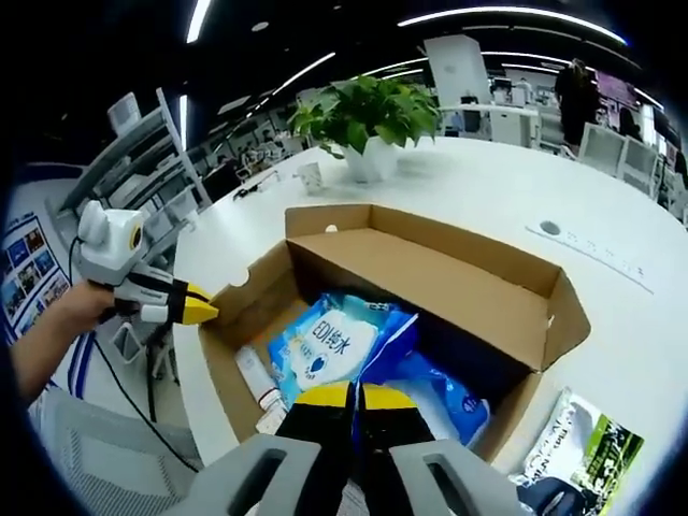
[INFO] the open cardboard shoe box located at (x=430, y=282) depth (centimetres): 18.8
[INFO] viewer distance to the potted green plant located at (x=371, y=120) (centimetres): 42.3
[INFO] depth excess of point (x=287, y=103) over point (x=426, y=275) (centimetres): 452.1
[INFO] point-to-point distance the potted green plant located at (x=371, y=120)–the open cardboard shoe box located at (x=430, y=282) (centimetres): 42.5
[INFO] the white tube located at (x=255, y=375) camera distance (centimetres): 20.1
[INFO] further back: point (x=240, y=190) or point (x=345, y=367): point (x=240, y=190)
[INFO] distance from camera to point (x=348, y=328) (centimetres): 15.0
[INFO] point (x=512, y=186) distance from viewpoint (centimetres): 39.5
